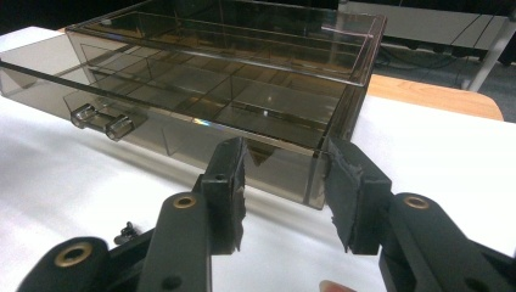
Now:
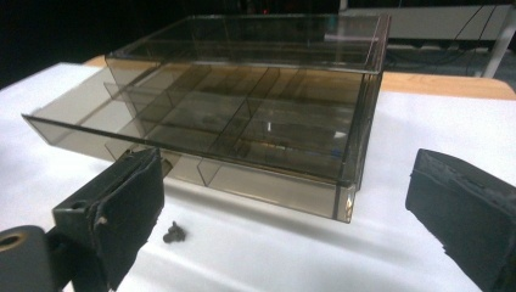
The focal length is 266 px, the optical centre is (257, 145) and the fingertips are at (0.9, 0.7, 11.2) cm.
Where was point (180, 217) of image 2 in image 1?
[138, 215]
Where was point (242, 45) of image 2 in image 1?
[237, 28]
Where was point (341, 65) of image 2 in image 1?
[329, 71]
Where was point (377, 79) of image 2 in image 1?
[362, 90]
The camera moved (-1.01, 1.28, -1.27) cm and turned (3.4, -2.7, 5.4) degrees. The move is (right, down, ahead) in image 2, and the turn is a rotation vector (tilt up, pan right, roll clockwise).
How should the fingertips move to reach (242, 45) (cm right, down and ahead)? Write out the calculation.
Same point in image 1: (237, 28)
Lens distortion: small
With the camera's turn undone = (237, 28) rotated by (-3.4, 2.7, -5.4) degrees = (240, 48)
Disparity in y = 48 − 45 = 3 px, too small to triangulate
Depth by eye ≈ 30.9 cm
Right of the camera = (x − centre x) × depth / focal length = (242 − 257) × 30.9 / 266 = -1.7 cm
Down from the camera = (y − centre y) × depth / focal length = (45 − 145) × 30.9 / 266 = -11.6 cm
From the fingertips = (right, down, depth) − fingertips = (-1.7, -11.6, 30.9) − (0.9, 0.7, 11.2) = (-2.6, -12.3, 19.7) cm
Between the fingers? no
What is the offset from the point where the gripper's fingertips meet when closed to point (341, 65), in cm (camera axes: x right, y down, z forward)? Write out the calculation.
Same point in image 1: (329, 71)
Lens distortion: small
With the camera's turn undone = (329, 71) rotated by (-3.4, 2.7, -5.4) degrees = (335, 80)
Disparity in y = 80 − 65 = 15 px
Pixels from centre = 80 − 145 = -65 px
Depth = (focal length × move down − pixels from centre × move ahead) / disparity = (266 × 1.28 − (-65) × (-1.27)) / 15 = (340.48 − 82.55) / 15 = 257.93 / 15 = 17.2 cm
Right of the camera = (x − centre x) × depth / focal length = (341 − 257) × 17.2 / 266 = 5.4 cm
Down from the camera = (y − centre y) × depth / focal length = (65 − 145) × 17.2 / 266 = -5.2 cm
From the fingertips = (right, down, depth) − fingertips = (5.4, -5.2, 17.2) − (0.9, 0.7, 11.2) = (4.5, -5.9, 6.0) cm
Between the fingers? no
